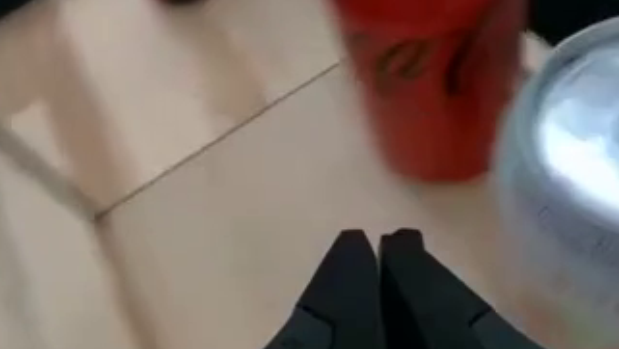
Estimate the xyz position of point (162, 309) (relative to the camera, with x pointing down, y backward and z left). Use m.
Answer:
(0.059, -0.279, 0.064)

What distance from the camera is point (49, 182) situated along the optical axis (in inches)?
15.45

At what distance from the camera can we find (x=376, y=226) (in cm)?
27.0

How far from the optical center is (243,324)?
10.41 inches

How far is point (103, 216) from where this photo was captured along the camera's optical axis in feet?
1.211

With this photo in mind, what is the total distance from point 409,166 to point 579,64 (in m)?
0.125

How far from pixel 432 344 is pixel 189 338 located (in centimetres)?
21.6

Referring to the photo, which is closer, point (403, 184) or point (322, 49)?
point (403, 184)

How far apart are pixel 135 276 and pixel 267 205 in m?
0.069

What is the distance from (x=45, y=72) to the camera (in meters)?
0.445

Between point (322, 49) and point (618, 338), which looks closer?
point (618, 338)

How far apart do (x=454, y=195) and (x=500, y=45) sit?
0.270 feet

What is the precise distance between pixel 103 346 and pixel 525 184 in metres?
0.259

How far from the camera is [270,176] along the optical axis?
29.7cm

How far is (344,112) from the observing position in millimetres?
304

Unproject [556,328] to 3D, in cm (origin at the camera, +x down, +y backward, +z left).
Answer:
(4.4, -18.0, -7.1)

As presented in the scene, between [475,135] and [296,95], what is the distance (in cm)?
11.0

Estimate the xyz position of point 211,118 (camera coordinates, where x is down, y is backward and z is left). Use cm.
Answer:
(-3.4, -38.3, 6.0)

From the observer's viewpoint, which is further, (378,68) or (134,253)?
(134,253)

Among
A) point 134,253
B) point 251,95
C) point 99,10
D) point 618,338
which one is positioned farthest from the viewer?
point 99,10

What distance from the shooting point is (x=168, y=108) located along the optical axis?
396mm

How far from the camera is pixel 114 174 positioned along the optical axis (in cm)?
38.2

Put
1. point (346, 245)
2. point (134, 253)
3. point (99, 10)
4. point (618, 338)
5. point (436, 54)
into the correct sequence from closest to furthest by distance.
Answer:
1. point (346, 245)
2. point (618, 338)
3. point (436, 54)
4. point (134, 253)
5. point (99, 10)
